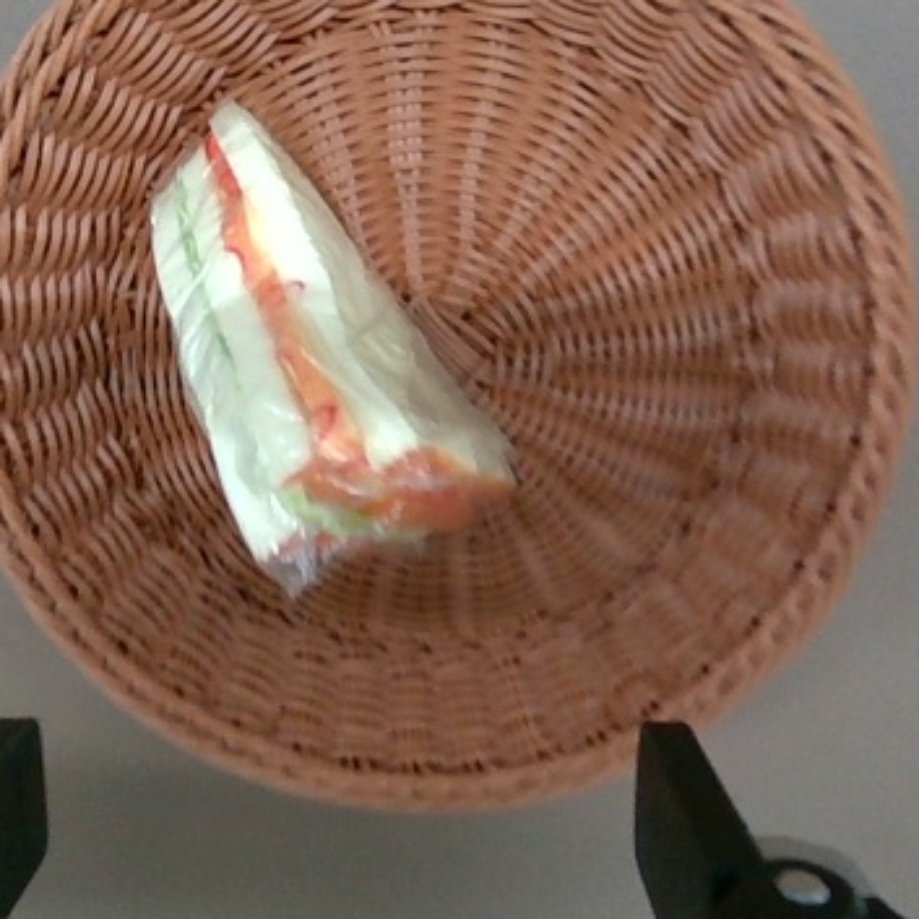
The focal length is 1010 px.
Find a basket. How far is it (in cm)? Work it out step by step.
Position in the image: (678, 292)
Endpoints: (1, 559), (849, 86)
Span in pixels = √((849 - 1)² + (559 - 86)²) = 971 px
Physical span ≈ 28.8 cm
Distance from the camera = focal length × physical span / span in pixels = 1010 × 28.8 / 971 = 30.0 cm
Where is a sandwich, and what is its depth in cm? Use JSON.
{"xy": [311, 360], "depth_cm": 24.9}
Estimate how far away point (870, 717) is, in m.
0.39
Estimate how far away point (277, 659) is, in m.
0.36
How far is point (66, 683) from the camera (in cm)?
39.1
